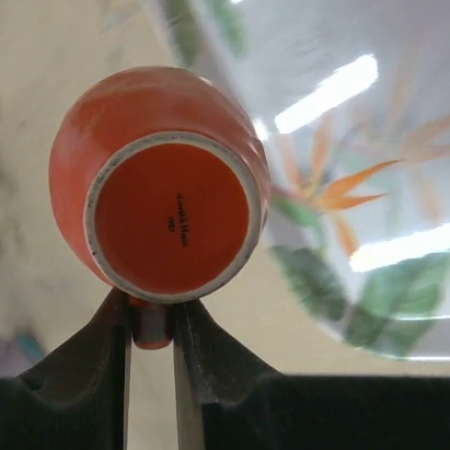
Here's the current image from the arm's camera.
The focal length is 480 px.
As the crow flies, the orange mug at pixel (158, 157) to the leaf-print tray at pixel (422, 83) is 4.9 inches.
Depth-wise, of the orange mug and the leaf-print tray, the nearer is the orange mug.
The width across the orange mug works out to 2.2 inches.
